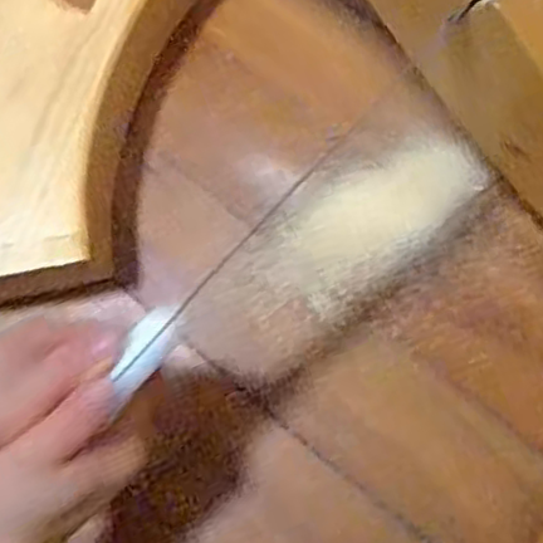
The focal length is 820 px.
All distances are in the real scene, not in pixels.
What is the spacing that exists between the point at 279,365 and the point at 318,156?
15.2 centimetres

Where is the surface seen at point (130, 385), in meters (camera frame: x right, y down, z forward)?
(-0.065, 0.052, 0.401)

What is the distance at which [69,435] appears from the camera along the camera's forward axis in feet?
1.311

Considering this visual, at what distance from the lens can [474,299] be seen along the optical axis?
22.43 inches

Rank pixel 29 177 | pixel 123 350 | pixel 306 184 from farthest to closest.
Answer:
pixel 306 184
pixel 29 177
pixel 123 350

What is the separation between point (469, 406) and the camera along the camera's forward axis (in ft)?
1.808

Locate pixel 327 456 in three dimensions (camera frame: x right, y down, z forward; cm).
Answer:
(3.7, 11.9, 54.7)

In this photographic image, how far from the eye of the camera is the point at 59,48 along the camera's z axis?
21.57 inches

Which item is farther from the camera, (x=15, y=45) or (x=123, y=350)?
(x=15, y=45)

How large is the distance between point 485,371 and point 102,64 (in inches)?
12.95

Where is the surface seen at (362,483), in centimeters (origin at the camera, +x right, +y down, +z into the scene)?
(6.0, 13.5, 54.3)

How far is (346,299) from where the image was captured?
56.7cm

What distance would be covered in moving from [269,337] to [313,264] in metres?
0.058

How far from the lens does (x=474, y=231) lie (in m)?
0.571

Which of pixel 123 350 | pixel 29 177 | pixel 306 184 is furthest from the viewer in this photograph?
pixel 306 184

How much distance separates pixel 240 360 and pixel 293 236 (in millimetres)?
92

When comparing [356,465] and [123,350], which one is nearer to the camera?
[123,350]

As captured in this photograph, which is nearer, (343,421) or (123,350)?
(123,350)

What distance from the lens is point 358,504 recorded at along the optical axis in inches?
21.36

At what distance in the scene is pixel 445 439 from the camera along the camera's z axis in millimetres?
546

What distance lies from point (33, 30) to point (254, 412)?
0.293 metres

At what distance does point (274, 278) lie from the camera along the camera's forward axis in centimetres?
57.5

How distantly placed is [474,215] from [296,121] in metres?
0.148
